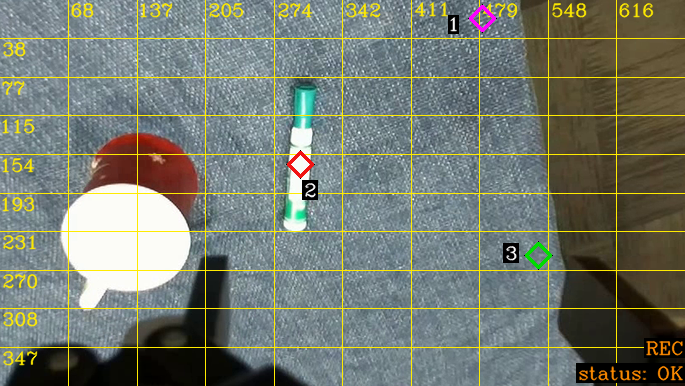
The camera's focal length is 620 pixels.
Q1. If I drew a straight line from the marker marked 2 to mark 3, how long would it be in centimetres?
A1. 26.6

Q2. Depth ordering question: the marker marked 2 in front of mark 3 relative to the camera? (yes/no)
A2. yes

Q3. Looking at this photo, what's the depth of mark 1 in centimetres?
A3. 50.0

